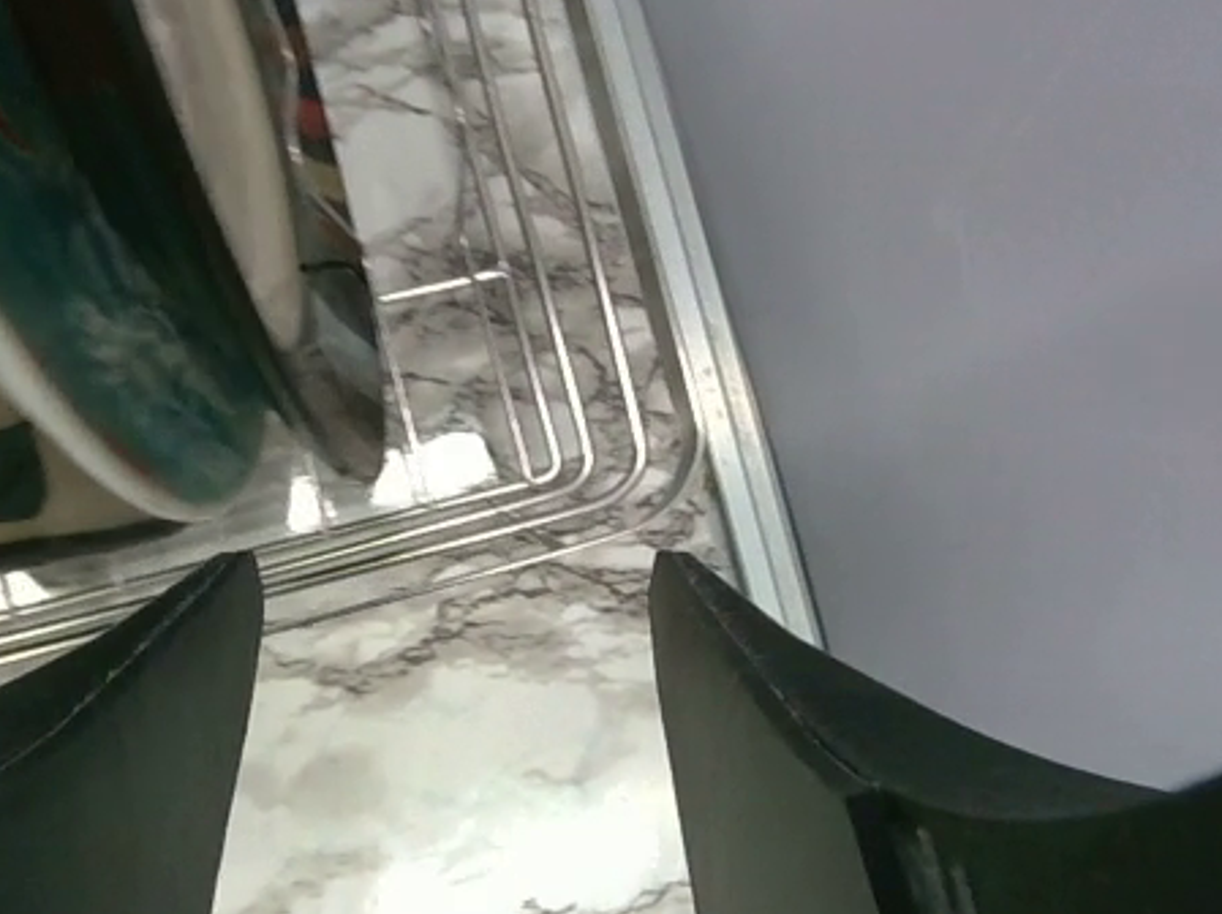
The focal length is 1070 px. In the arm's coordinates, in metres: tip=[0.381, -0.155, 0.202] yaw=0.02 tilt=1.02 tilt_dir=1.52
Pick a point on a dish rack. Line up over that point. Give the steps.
Dish rack: pixel (545, 425)
Spot straight below the gripper: (400, 588)
Gap right in the picture ≈ 0.046 m
Gap up in the picture ≈ 0.051 m
Picture right, in the arm's axes = (cos(yaw), sin(yaw)) = (cos(0.02), sin(0.02)) = (1.000, 0.020)
Picture up, in the arm's axes = (-sin(yaw), cos(yaw)) = (-0.020, 1.000)
Move = gap right × picture right + gap up × picture up = 0.046 × (1.000, 0.020) + 0.051 × (-0.020, 1.000) = (0.045, 0.052) m
New position = tip + move = (0.381, -0.155) + (0.045, 0.052) = (0.426, -0.103) m
Length of the move = √(0.045² + 0.052²) = 0.069 m
Already lined up (within 0.02 m)? 0.069 ≥ 0.02, so no
